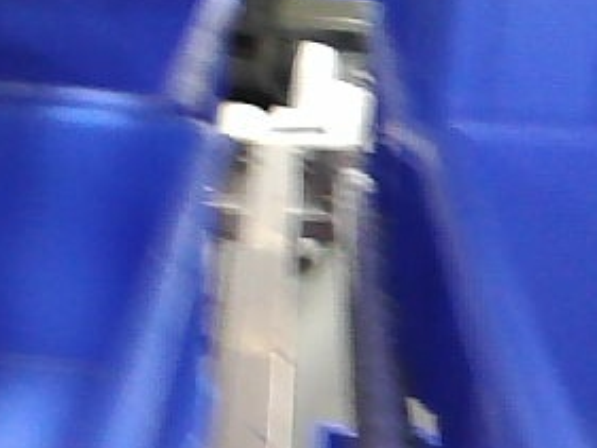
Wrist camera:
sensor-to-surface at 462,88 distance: 23.9 in
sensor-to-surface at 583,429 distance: 24.0 in
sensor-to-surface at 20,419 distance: 22.5 in
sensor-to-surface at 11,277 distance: 24.3 in
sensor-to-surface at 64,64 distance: 40.8 in
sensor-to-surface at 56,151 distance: 23.3 in
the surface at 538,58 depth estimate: 23.8 in
